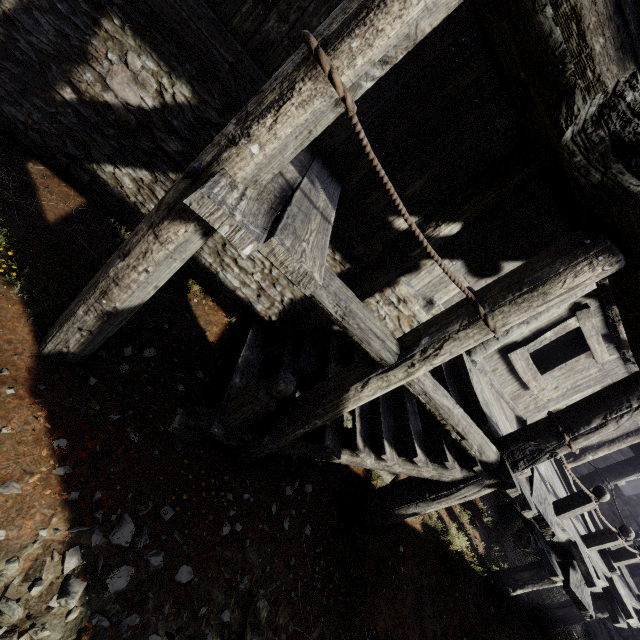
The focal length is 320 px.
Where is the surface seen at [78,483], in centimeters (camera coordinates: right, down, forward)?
(-214, 145, 283)

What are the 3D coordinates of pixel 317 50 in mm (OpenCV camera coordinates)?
(-14, -1492, 1771)

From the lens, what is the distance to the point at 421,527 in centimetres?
638

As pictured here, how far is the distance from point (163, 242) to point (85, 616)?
2938 millimetres

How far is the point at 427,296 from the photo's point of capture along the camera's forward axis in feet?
17.3

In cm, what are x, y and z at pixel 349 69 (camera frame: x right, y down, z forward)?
(17, -144, 184)

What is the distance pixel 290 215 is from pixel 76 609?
3.41 m

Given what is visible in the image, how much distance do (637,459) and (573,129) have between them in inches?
403

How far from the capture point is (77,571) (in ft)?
8.32

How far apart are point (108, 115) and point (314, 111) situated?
341 centimetres

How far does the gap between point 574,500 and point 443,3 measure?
20.5ft

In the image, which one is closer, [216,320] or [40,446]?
[40,446]

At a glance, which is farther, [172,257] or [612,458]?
[612,458]

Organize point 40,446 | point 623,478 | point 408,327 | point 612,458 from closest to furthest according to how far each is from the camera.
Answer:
point 40,446, point 408,327, point 623,478, point 612,458

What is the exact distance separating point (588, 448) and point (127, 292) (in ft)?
32.4

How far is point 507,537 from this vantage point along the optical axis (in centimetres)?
934

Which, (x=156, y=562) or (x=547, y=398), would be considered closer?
(x=156, y=562)

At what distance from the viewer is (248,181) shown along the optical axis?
2.22 metres

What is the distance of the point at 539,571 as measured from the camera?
6734 millimetres

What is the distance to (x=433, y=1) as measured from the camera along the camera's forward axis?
1.68m

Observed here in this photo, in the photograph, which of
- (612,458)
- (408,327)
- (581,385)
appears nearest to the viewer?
(408,327)

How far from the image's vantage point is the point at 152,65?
362 cm

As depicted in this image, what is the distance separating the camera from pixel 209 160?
216 centimetres
